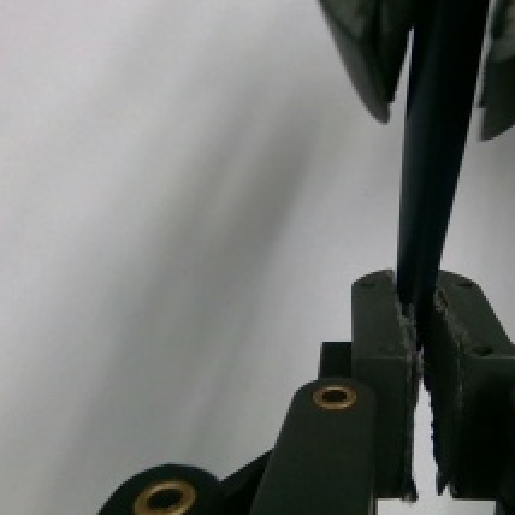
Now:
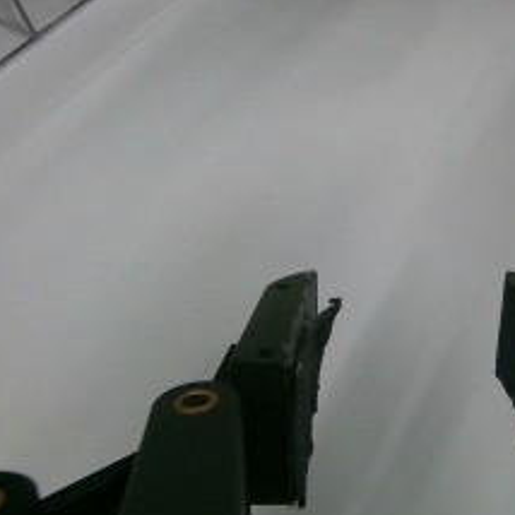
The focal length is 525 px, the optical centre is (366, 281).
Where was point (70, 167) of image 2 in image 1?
out of view
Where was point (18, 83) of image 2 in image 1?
out of view
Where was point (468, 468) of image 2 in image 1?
out of view
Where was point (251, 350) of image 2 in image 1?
on the gripper
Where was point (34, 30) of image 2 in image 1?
out of view
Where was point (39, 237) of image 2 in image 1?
out of view
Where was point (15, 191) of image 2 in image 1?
out of view
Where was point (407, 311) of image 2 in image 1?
out of view
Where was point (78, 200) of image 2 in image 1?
out of view
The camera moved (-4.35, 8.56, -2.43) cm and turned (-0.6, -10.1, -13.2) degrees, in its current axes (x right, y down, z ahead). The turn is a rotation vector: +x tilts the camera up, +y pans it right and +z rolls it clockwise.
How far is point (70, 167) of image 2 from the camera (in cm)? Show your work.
In image 1: out of view, so can't triangulate
Depth ≈ 20.5 cm
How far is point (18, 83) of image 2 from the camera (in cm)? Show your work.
In image 1: out of view, so can't triangulate
Depth ≈ 22.3 cm
